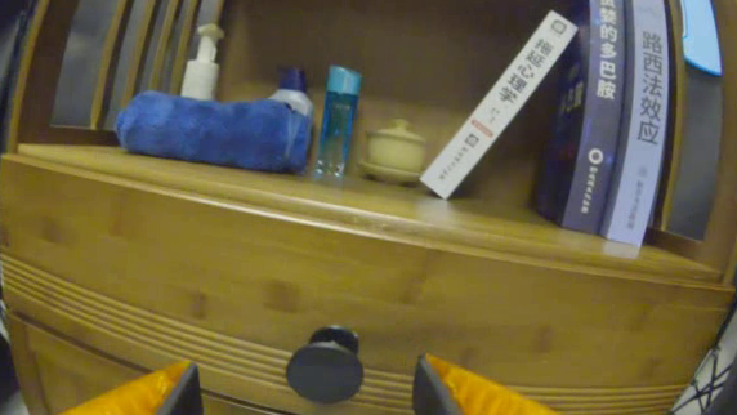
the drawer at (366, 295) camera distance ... 8.8 in
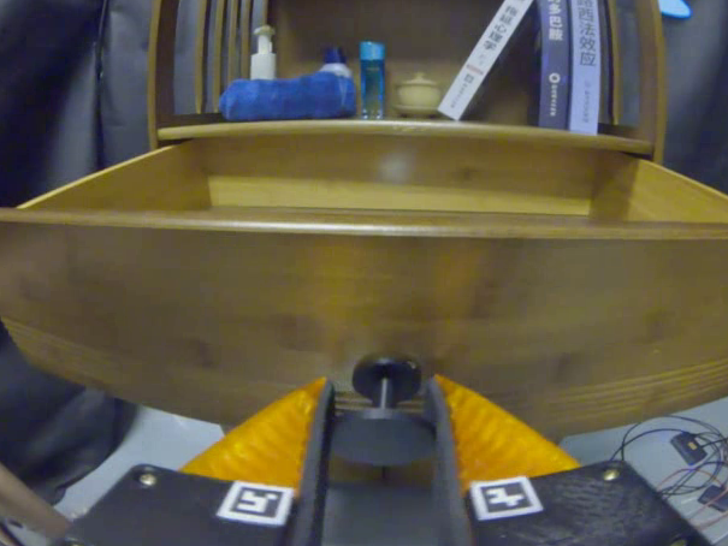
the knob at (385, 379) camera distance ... 5.8 in
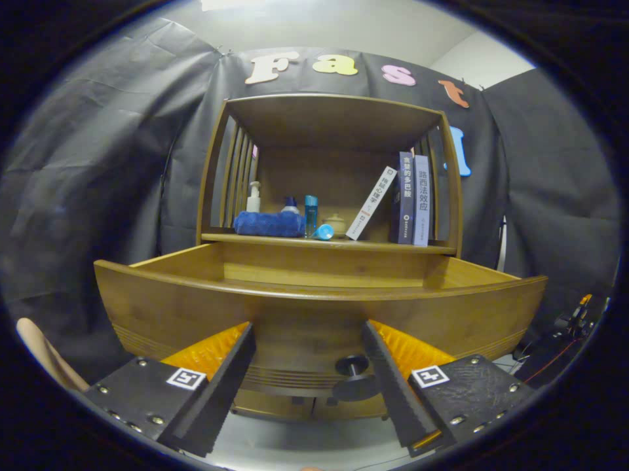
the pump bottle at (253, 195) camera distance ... 25.6 in
